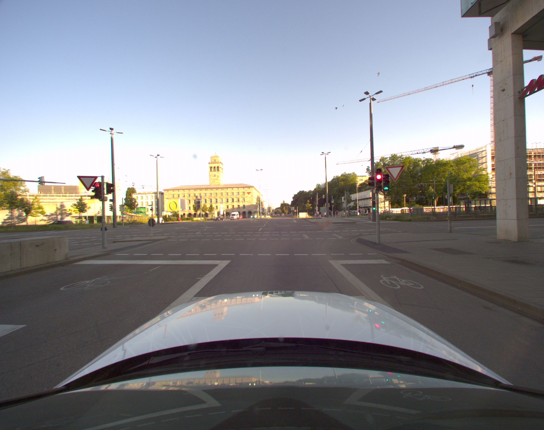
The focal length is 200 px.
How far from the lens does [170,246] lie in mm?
9896

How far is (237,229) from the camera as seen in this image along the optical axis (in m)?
20.1

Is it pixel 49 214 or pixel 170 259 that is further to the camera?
pixel 49 214

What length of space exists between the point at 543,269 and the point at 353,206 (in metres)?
69.4

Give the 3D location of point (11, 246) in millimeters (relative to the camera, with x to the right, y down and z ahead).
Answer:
(-6896, 842, 5319)

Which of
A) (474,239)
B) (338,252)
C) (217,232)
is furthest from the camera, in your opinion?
(217,232)

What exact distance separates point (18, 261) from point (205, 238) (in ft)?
26.1

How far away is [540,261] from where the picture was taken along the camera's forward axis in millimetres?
5939

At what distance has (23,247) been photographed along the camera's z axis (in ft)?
18.2

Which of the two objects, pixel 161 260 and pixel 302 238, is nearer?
pixel 161 260

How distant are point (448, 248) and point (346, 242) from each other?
404 cm

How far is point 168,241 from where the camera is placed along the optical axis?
12022 mm

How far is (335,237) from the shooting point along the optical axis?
12.3 meters

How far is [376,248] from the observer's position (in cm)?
856

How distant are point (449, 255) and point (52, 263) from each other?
12.6 meters

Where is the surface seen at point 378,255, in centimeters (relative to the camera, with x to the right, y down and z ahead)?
(366, 149, 730)

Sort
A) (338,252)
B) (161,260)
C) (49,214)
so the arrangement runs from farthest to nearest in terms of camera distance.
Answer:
1. (49,214)
2. (338,252)
3. (161,260)

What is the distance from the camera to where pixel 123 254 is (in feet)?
26.5

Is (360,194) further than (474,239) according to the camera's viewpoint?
Yes

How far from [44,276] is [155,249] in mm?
3949

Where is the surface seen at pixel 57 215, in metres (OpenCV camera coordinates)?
(-64.43, 0.37, 60.04)

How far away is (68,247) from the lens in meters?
6.69

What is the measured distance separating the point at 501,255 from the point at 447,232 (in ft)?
25.9
